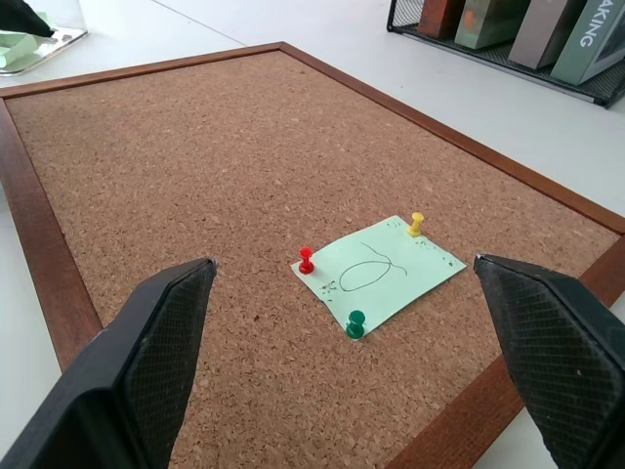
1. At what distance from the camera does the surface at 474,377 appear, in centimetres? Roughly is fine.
15 cm from the camera.
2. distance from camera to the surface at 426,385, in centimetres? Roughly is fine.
Its depth is about 15 cm.
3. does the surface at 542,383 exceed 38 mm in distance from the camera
yes
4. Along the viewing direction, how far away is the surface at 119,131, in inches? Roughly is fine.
11 in or so.
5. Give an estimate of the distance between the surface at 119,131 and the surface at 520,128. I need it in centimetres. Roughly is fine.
Best guess: 33 cm.
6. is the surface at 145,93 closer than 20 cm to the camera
no
